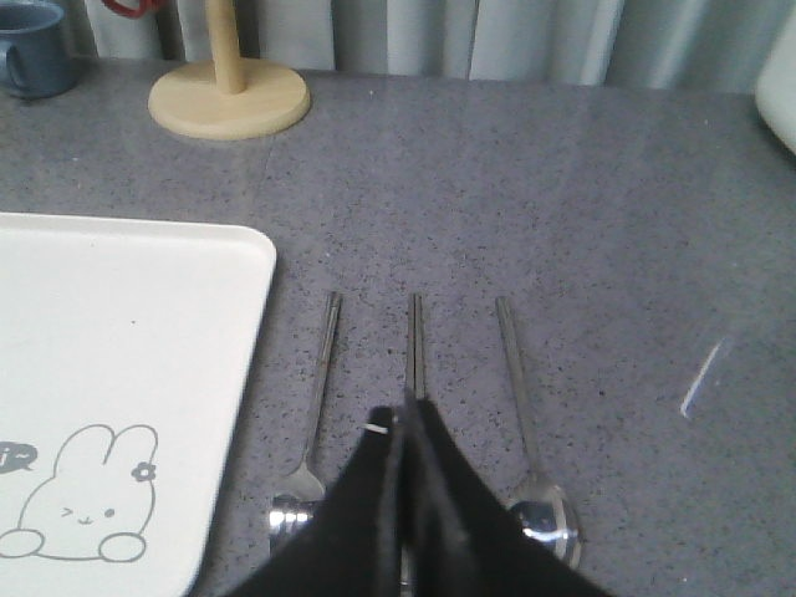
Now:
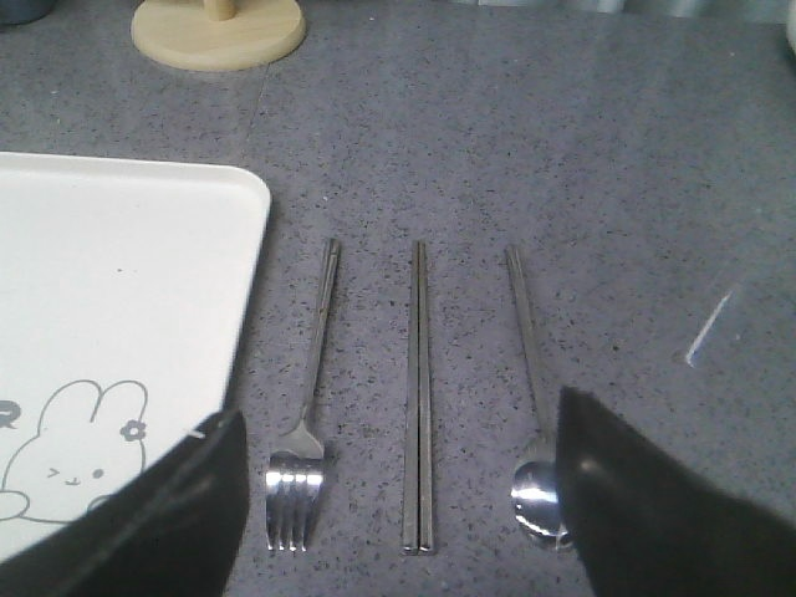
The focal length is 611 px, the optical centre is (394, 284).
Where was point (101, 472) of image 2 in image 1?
[112, 511]
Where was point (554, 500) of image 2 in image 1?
[543, 538]
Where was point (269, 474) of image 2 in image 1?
[272, 513]
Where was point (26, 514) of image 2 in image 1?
[41, 551]
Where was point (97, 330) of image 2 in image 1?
[111, 377]
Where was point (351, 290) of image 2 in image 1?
[351, 339]
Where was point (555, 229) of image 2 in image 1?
[543, 282]
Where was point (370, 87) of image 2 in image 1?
[369, 153]
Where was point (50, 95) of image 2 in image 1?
[72, 161]
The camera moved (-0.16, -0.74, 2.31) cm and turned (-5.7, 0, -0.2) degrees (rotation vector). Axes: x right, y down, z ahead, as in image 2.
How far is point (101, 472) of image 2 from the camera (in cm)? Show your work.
Same point in image 1: (112, 511)
Lens distortion: small
Corrected for the turn = (112, 511) rotated by (5.7, 0, 0.2) degrees = (120, 443)
Shift in y = 443 - 472 = -29 px
Pixels from centre = 443 - 284 = 159 px
Depth = (focal length × move down - pixels from centre × move ahead) / shift = (611 × (-0.74) - 159 × 2.31) / (-29) = (-452.14 - 367.29) / (-29) = -819.43 / (-29) = 28.3 cm
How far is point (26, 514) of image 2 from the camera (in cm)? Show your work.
Same point in image 1: (41, 551)
Lens distortion: small
Corrected for the turn = (41, 551) rotated by (5.7, 0, 0.2) degrees = (53, 480)
Shift in y = 480 - 514 = -34 px
Pixels from centre = 480 - 284 = 196 px
Depth = (focal length × move down - pixels from centre × move ahead) / shift = (611 × (-0.74) - 196 × 2.31) / (-34) = (-452.14 - 452.76) / (-34) = -904.9 / (-34) = 26.6 cm
